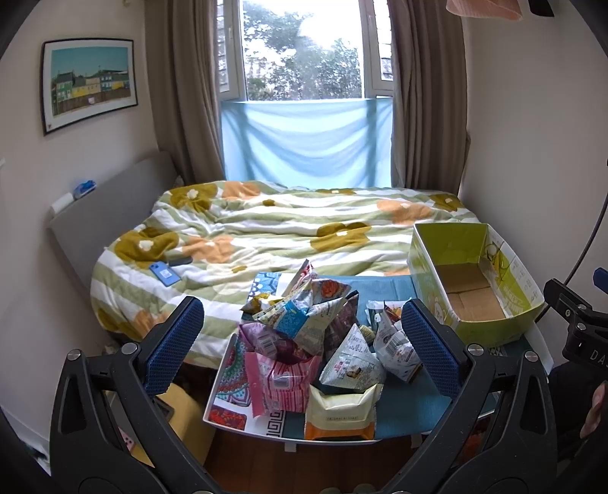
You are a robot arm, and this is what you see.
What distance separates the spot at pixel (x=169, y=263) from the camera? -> 0.905 m.
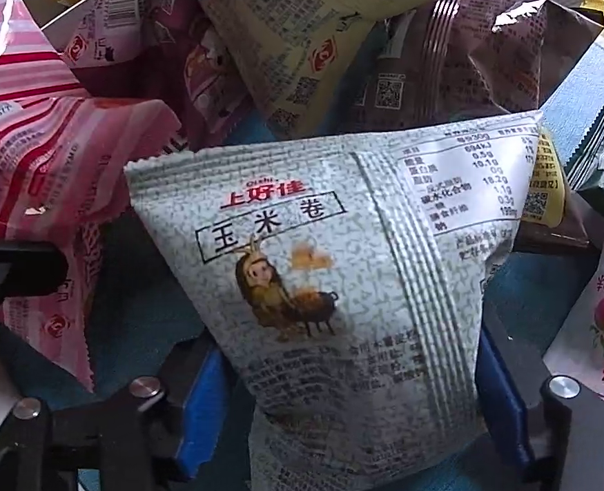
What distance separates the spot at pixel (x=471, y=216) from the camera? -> 0.083 m.
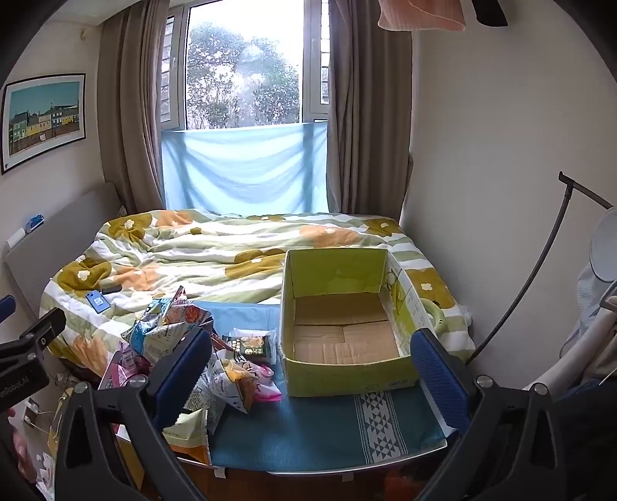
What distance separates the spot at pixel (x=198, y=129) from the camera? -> 1.331 m.
